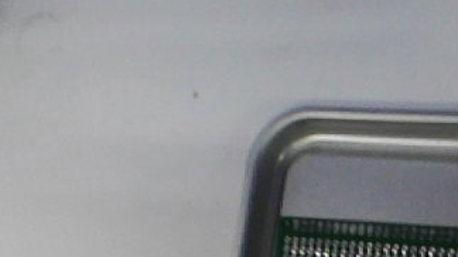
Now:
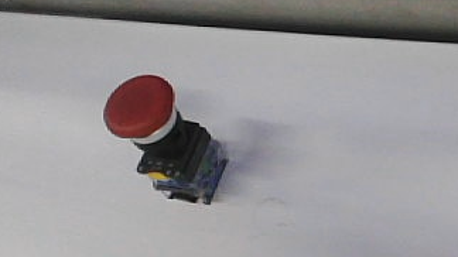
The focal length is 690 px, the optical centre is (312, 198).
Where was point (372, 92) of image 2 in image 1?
out of view
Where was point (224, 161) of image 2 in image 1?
out of view
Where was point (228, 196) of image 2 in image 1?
out of view
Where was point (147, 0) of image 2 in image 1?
out of view
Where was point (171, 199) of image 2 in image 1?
out of view
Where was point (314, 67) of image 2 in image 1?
out of view
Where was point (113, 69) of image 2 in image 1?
out of view
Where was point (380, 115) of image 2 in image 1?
out of view
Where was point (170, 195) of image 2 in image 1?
out of view
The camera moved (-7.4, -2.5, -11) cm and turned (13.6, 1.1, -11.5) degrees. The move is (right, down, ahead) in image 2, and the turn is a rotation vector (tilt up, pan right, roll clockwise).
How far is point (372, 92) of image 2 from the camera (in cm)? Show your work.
In image 1: out of view, so can't triangulate
Estimated depth ≈ 39.1 cm
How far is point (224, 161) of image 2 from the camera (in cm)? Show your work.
In image 1: out of view, so can't triangulate
Estimated depth ≈ 39.5 cm
